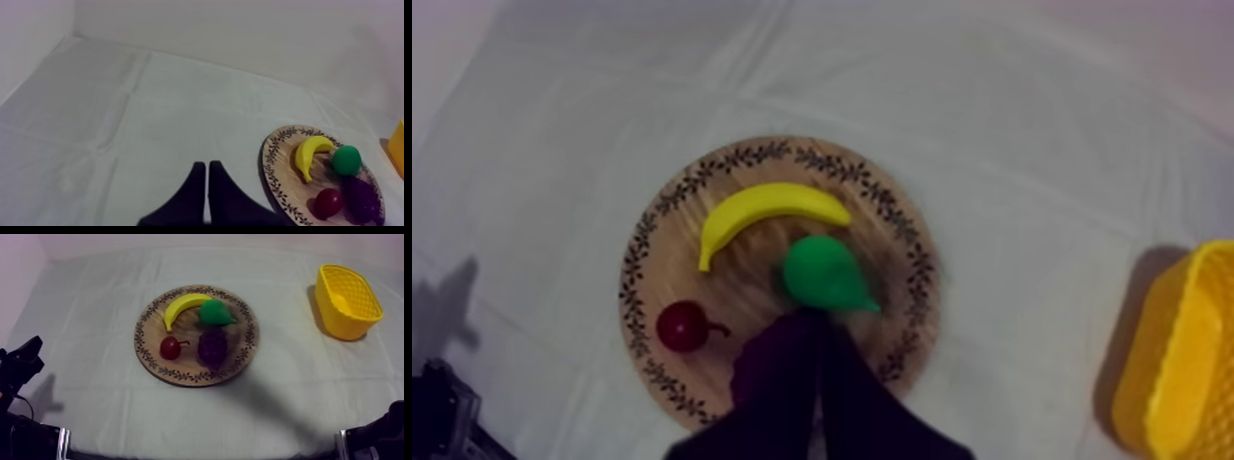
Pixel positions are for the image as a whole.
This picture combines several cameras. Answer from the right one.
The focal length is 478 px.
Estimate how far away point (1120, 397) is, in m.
0.365
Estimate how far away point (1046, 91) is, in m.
0.448
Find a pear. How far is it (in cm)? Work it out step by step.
Position in the image: (822, 272)
Edges: (784, 272), (861, 272)
Apparent size = 861 - 784 = 77 px
Physical size: about 6.5 cm
Depth = focal length * physical size / apparent size = 478 * 6.5 / 77 = 40.4 cm
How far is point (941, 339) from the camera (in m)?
0.401
